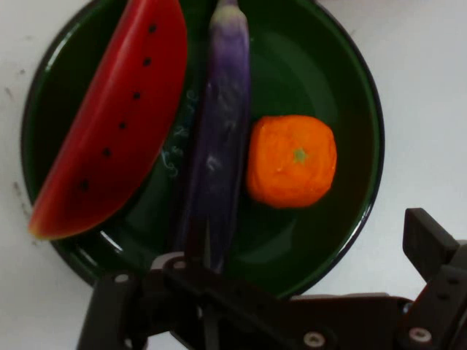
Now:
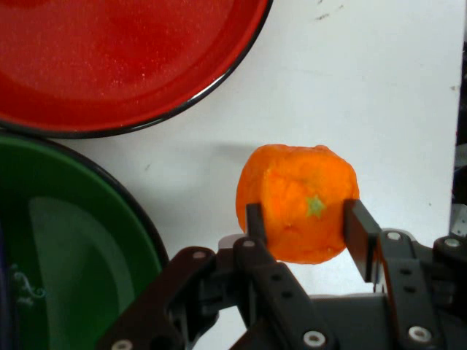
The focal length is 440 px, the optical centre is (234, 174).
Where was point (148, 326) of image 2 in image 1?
on the gripper
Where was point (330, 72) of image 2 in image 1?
out of view
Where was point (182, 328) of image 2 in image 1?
on the gripper
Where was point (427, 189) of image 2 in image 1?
out of view
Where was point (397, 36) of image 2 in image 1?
out of view
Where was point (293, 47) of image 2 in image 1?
out of view
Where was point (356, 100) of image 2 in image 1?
out of view
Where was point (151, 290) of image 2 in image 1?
on the gripper
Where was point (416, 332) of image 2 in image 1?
on the gripper
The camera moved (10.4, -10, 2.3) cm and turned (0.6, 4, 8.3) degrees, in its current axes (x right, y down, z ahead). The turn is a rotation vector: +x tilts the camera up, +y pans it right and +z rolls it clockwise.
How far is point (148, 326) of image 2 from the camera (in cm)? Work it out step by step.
Match in image 1: it moves with the camera, so can't triangulate
Depth by eye ≈ 10.5 cm
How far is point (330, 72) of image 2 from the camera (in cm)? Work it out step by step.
Match in image 1: out of view, so can't triangulate
Depth by eye ≈ 29.5 cm
